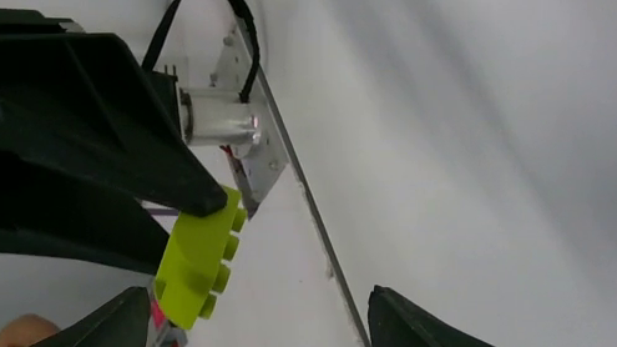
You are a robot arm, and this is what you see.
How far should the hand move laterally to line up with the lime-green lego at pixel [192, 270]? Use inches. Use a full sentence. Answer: To be in line with the lime-green lego at pixel [192, 270], the fingertips should slide 0.8 in left.
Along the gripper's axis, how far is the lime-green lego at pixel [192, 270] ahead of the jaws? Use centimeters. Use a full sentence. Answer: The remaining forward travel before the fingers are even with the lime-green lego at pixel [192, 270] is 1.4 cm.
